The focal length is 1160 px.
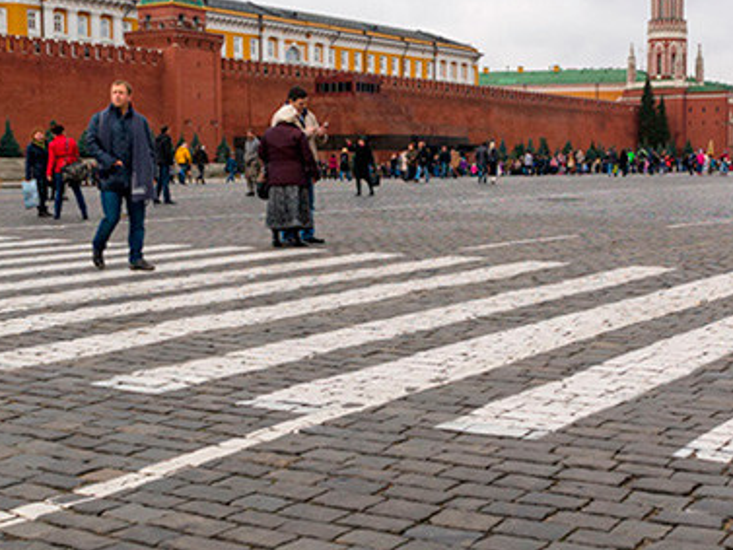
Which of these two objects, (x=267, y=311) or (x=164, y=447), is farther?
(x=267, y=311)

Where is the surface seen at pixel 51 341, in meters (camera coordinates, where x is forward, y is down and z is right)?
(6.86, 0.39, -1.86)

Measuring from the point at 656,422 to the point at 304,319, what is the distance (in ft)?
10.3

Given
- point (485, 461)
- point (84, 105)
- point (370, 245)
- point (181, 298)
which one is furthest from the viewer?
point (84, 105)

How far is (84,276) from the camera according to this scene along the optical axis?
999cm

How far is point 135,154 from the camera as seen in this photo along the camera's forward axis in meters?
10.2

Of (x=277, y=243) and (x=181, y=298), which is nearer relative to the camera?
(x=181, y=298)

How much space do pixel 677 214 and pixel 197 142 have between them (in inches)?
1176

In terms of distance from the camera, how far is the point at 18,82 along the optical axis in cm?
4427

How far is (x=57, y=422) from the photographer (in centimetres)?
497

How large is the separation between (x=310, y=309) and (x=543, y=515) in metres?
4.40

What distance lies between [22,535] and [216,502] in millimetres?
641

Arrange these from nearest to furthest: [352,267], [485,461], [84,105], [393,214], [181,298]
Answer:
1. [485,461]
2. [181,298]
3. [352,267]
4. [393,214]
5. [84,105]

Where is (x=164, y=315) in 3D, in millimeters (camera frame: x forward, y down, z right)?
(7778, 273, -1352)

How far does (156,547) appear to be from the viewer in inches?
138

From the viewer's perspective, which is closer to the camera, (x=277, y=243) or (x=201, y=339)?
(x=201, y=339)

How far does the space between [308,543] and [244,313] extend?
14.4ft

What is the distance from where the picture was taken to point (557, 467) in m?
4.28

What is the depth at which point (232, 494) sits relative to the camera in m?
3.99

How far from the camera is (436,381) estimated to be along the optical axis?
5707 millimetres

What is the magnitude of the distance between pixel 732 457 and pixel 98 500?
2.32 meters

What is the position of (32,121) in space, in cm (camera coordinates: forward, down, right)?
(4476, -590, -1285)

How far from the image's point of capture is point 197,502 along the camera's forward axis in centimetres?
392
